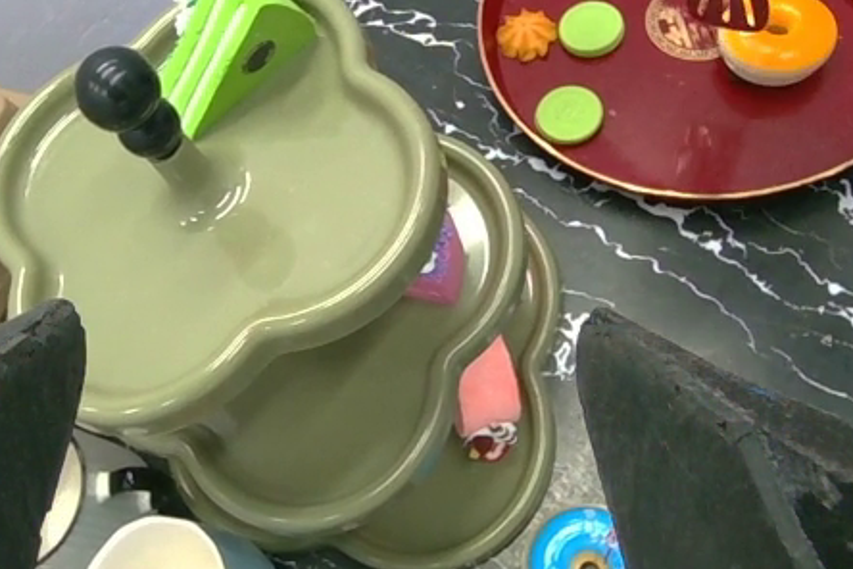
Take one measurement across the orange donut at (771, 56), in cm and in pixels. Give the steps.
Real span ≈ 7.0 cm
Opposite edges: (736, 72), (828, 9)
Span in pixels = √((828 - 736)² + (72 - 9)²) = 112 px
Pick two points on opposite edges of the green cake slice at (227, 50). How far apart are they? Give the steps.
Real span ≈ 4.1 cm
Opposite edges: (193, 8), (258, 87)
Span in pixels = √((258 - 193)² + (87 - 8)²) = 102 px
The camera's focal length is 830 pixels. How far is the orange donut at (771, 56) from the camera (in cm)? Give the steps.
Distance = focal length × real span / span in pixels = 830 × 7.0 / 112 = 51.9 cm
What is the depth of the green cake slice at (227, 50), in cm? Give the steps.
Distance = focal length × real span / span in pixels = 830 × 4.1 / 102 = 33.4 cm
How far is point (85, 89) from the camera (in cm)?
27.8
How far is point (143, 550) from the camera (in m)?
0.425
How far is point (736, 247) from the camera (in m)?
0.505
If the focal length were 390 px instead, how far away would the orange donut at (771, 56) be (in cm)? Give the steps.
Distance = focal length × real span / span in pixels = 390 × 7.0 / 112 = 24.4 cm
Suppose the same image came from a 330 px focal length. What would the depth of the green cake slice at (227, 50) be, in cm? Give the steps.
Distance = focal length × real span / span in pixels = 330 × 4.1 / 102 = 13.3 cm
